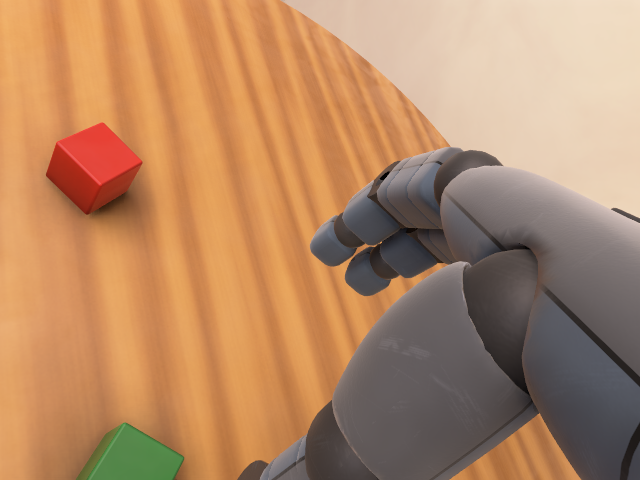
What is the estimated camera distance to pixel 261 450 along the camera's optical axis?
0.34m

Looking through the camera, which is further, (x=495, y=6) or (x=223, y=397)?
(x=495, y=6)

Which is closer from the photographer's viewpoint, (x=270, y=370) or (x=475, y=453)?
(x=475, y=453)

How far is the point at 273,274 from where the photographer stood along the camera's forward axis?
0.42 metres

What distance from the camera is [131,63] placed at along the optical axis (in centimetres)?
44.5

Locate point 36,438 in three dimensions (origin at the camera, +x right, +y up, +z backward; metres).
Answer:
(-0.163, -0.114, -0.265)

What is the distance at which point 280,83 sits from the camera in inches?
22.69

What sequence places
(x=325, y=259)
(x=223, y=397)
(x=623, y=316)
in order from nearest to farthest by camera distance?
(x=623, y=316), (x=325, y=259), (x=223, y=397)

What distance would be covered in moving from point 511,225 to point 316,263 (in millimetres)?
389

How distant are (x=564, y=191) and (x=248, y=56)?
543 millimetres

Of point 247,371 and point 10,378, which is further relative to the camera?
point 247,371

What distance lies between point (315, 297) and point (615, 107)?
0.74 m

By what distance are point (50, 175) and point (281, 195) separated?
0.699ft

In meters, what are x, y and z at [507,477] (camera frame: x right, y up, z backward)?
(0.196, -0.248, -0.482)

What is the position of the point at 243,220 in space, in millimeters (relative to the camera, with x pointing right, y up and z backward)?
(-72, 18, -435)

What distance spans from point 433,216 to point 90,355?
26.6cm

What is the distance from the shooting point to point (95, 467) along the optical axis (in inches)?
9.56

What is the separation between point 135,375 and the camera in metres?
0.31

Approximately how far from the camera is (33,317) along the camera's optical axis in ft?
0.96

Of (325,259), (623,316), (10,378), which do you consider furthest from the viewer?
(10,378)

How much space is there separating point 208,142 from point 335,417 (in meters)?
0.41

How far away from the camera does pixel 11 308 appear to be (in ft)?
0.95

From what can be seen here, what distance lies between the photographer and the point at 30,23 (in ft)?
1.30
